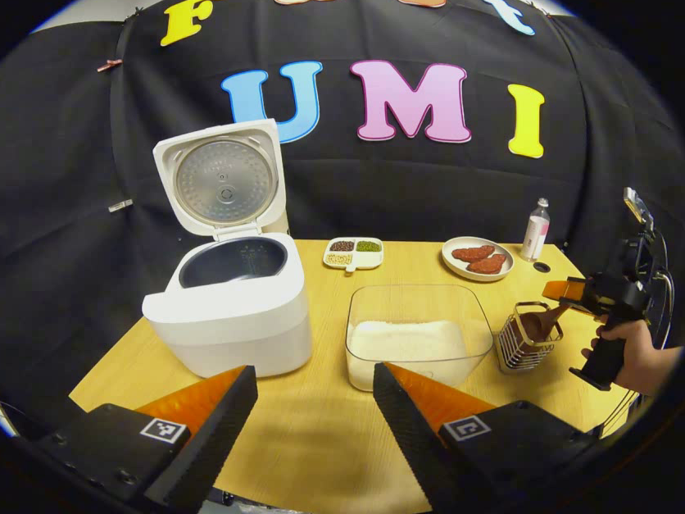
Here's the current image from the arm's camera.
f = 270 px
[request] From where this photo was taken, how far away is the white rice cooker @ 229,311? Tell me briefly.
[reply] Depth: 259 mm.
[request] From where this photo was taken, how far away is point 478,195? Tell me briefly.
[reply] Depth: 736 mm.
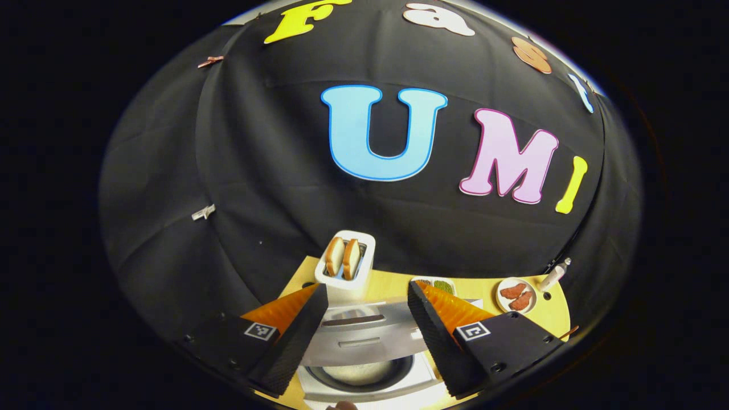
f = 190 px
[request] From where this photo was taken, how far away is the pale wooden table @ 393,285? Tell me briefly.
[reply] Depth: 554 mm.
[request] From where this photo was taken, how far away is point 400,88? Tell me briefly.
[reply] Depth: 366 mm.
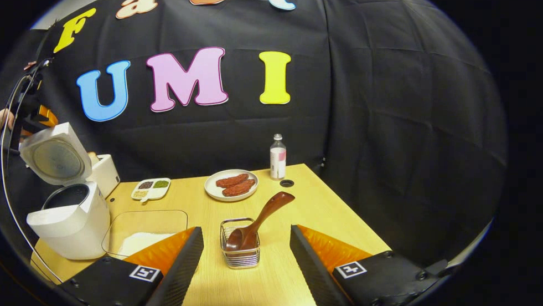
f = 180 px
[request] From where this photo was taken, how far away is the wooden spoon @ 260,218? Tell me briefly.
[reply] Depth: 297 mm.
[request] From where this photo was taken, how far away is the chopstick holder @ 239,249? Tell me briefly.
[reply] Depth: 277 mm.
